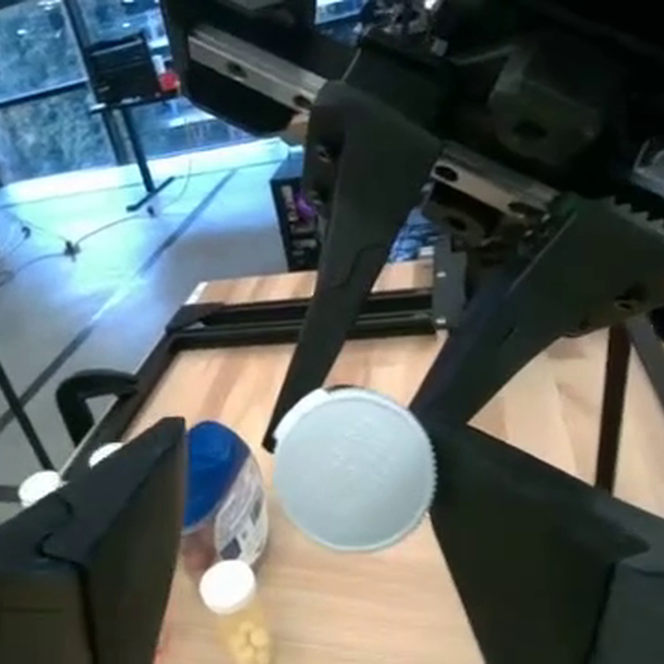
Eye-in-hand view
1. How far ahead of the fingertips, along the gripper's axis, is the yellow vial in cm?
13.6 cm.
2. How much should the hand move in the plane perpendicular to the gripper's axis to point right at the yellow vial in cm?
1.8 cm to the left, then 15.4 cm down.
